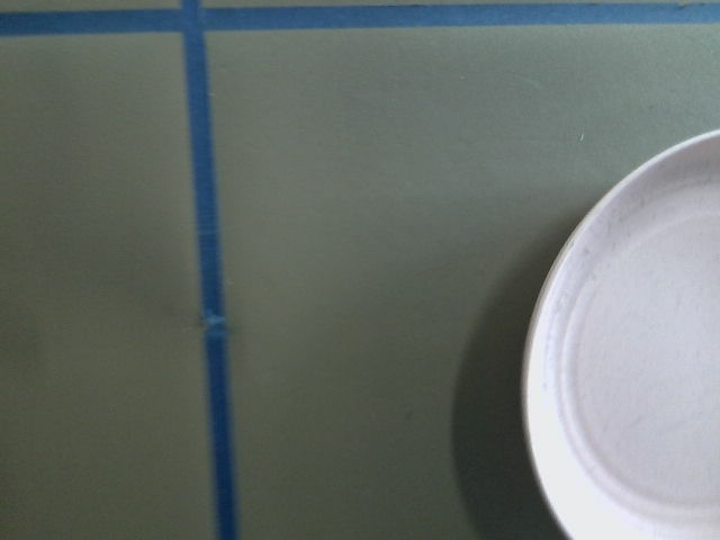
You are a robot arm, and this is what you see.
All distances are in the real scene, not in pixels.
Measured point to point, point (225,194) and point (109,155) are 5 cm apart.
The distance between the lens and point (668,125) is 26 cm.
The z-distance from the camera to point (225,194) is 24 cm.
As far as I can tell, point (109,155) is 23 cm from the camera.
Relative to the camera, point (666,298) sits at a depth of 25 cm.
